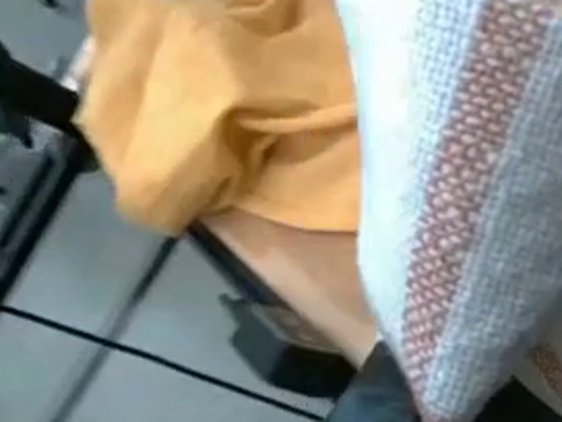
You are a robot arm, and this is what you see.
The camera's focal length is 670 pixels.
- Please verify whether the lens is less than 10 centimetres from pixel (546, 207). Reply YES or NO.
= YES.
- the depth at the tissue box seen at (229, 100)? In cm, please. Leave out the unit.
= Tissue box not visible.
